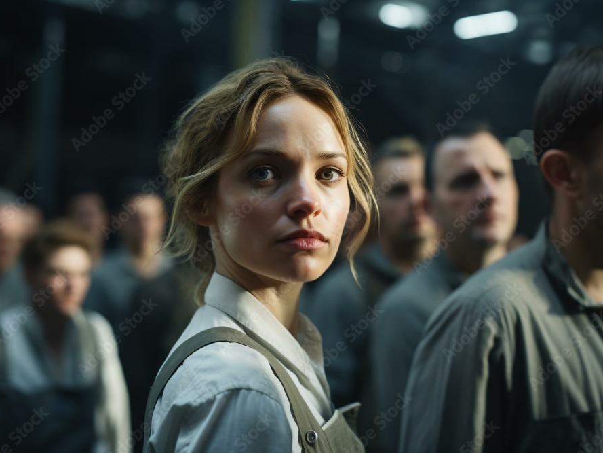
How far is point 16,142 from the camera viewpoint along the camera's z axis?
19.9ft

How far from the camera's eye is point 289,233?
0.95 m

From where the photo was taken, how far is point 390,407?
6.68 ft

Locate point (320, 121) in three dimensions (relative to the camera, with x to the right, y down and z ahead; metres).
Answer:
(0.03, -0.18, 1.03)

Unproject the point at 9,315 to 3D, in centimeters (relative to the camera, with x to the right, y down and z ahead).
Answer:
(-130, 39, 255)

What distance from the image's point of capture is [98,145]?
641 cm

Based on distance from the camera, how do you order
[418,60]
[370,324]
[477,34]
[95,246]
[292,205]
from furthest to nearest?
[418,60] → [477,34] → [95,246] → [370,324] → [292,205]

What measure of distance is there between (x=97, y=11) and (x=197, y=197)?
18.2 feet

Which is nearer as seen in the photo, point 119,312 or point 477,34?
point 119,312

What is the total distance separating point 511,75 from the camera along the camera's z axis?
400 centimetres

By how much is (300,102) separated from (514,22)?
3.52 metres

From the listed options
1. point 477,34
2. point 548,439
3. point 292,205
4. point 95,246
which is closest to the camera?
point 292,205

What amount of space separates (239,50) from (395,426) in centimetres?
348

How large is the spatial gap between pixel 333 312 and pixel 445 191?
0.79 m

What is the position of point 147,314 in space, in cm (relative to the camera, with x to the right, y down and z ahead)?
(-79, 45, 296)

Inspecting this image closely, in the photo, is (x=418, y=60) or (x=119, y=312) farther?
(x=418, y=60)

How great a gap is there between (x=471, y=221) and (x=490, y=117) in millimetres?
2421

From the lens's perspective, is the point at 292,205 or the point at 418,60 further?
the point at 418,60

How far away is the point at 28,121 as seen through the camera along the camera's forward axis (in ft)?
19.9

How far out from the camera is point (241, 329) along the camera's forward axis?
3.35 ft

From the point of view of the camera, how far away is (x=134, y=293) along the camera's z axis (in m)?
3.12

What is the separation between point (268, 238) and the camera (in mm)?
966

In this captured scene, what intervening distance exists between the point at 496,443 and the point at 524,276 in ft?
1.23
